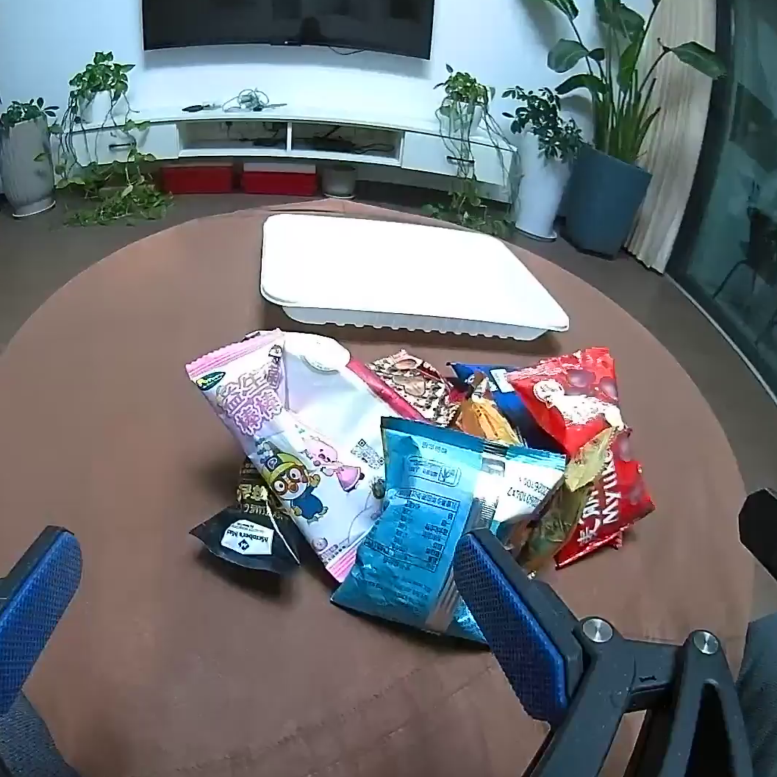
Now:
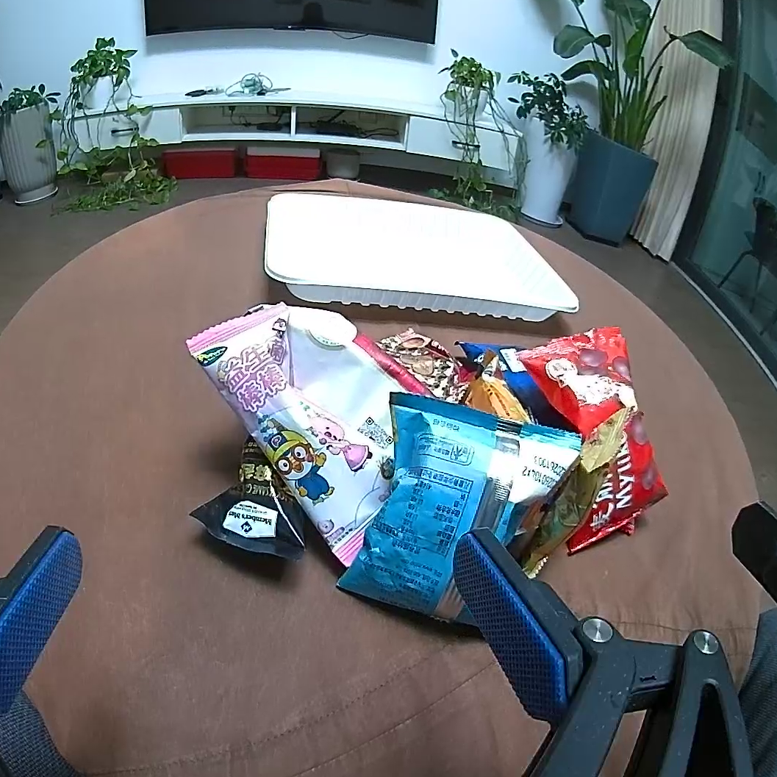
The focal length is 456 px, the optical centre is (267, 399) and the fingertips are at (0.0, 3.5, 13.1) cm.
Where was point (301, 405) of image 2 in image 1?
[296, 428]
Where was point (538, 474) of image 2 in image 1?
[523, 494]
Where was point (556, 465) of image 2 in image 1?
[541, 485]
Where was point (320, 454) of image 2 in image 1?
[314, 476]
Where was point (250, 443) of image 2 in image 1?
[247, 465]
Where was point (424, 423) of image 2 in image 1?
[413, 446]
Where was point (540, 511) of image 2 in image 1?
[527, 527]
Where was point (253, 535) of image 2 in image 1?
[250, 552]
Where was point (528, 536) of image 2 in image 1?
[516, 551]
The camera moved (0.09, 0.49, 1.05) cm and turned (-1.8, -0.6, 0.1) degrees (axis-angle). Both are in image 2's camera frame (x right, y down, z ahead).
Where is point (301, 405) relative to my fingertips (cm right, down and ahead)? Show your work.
Match in image 1: (296, 428)
Lens distortion: small
Corrected for the turn = (296, 428) rotated by (1.8, 0.6, -0.1) degrees = (301, 414)
Shift in y = 414 − 405 = 9 px, too small to triangulate
Depth ≈ 23.7 cm
Right of the camera = (x − centre x) × depth / focal length = (301 − 267) × 23.7 / 456 = 1.8 cm
Down from the camera = (y − centre y) × depth / focal length = (405 − 399) × 23.7 / 456 = 0.3 cm
Offset = (right, down, depth) − fingertips = (1.8, 0.3, 23.7) − (0.0, 3.5, 13.1) = (1.8, -3.2, 10.6) cm
Between the fingers? no
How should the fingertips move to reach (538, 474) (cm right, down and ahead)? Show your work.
Match in image 1: (523, 494)
Lens distortion: too large to triangulate
Depth ≈ 17.8 cm
Right of the camera ≈ 12.3 cm
Down from the camera ≈ 3.4 cm
Offset = (right, down, depth) − fingertips = (12.3, 3.4, 17.8) − (0.0, 3.5, 13.1) = (12.3, -0.1, 4.7) cm
Between the fingers? no
